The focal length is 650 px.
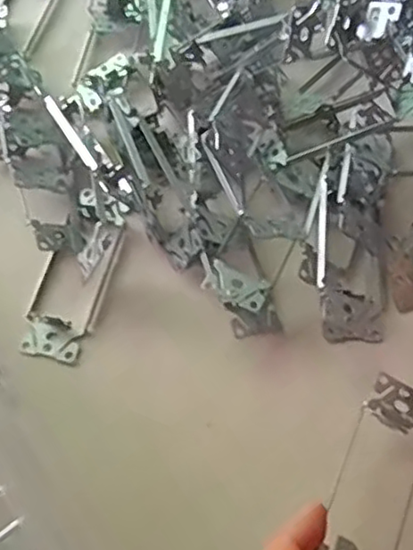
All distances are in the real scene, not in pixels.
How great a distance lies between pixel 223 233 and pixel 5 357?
0.14m

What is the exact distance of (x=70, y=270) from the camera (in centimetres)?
38.6

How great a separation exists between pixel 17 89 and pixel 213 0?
0.15 metres

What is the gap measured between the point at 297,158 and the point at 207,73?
87mm

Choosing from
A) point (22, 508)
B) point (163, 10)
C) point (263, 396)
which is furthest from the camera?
point (163, 10)

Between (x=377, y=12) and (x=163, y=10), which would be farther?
(x=163, y=10)

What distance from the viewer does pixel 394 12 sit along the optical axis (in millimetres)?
312

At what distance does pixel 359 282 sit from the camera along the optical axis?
0.37 metres

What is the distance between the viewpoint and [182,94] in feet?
1.33

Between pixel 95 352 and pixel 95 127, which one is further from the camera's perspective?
pixel 95 127

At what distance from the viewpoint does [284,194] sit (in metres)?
0.39

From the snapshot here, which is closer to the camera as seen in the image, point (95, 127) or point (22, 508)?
point (22, 508)

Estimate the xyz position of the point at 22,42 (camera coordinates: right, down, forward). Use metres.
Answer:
(-0.129, -0.164, 0.455)

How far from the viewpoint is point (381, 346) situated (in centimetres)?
35.4

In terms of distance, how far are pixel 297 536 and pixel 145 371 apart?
0.12 m

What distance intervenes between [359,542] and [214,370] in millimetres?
111

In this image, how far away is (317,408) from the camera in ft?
1.16

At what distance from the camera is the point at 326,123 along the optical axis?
41.1cm

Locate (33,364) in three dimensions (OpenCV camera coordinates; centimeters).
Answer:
(-9.3, 4.7, 36.3)

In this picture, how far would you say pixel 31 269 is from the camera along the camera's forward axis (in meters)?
0.40

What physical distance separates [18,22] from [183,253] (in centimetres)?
22.8

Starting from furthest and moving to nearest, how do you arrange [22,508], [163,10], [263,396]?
1. [163,10]
2. [263,396]
3. [22,508]

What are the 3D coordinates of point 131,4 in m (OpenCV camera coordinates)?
(-0.054, -0.192, 0.453)
